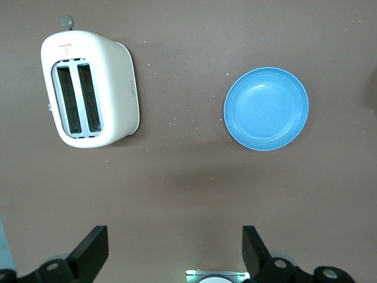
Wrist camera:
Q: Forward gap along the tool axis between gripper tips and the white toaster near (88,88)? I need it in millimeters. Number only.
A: 296
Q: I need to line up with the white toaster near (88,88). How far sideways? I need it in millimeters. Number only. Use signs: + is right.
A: -191
